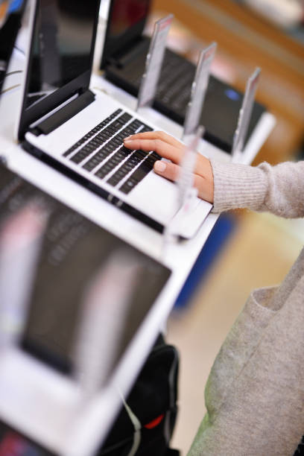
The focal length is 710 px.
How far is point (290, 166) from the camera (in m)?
1.638
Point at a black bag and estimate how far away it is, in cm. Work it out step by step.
Location: (148, 408)
Edges: (130, 454), (172, 346)
Size in pixels = √((172 − 130)² + (454 − 346)²) = 116 px
Real size ≈ 27.5 cm
Depth = focal length × real size ÷ size in pixels = 710 × 27.5 ÷ 116 = 168.3 cm
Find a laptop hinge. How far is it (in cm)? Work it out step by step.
Location: (64, 114)
Edges: (33, 133), (94, 94)
Size in pixels = √((94 − 33)² + (133 − 94)²) = 72 px
Real size ≈ 15.3 cm
Depth = focal length × real size ÷ size in pixels = 710 × 15.3 ÷ 72 = 150.9 cm
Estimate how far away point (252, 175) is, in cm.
160.0
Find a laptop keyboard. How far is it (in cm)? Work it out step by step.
Location: (113, 152)
Edges: (80, 138), (152, 168)
Size in pixels = √((152 − 80)² + (168 − 138)²) = 78 px
Real size ≈ 16.3 cm
Depth = focal length × real size ÷ size in pixels = 710 × 16.3 ÷ 78 = 148.4 cm
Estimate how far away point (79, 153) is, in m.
1.458
